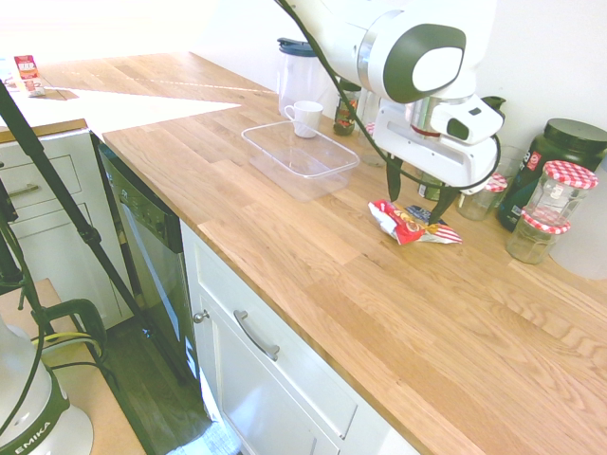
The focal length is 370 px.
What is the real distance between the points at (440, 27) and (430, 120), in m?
0.128
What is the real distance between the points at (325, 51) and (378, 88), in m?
0.098
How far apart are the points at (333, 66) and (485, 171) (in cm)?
24.3
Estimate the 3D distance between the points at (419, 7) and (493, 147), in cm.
20.3
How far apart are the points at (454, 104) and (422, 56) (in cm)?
11.6
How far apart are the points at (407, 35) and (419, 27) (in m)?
0.015
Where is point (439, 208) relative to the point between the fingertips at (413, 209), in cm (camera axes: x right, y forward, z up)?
2.1, -6.4, 0.0
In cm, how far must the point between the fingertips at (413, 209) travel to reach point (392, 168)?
8.3
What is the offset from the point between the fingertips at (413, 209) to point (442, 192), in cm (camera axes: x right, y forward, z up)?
1.9, -8.0, 2.2
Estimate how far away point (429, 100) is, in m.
0.475
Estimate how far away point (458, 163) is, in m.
0.506
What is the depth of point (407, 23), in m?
0.377
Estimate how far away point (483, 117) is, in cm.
46.9
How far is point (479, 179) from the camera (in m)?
0.491
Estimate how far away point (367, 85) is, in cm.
43.6
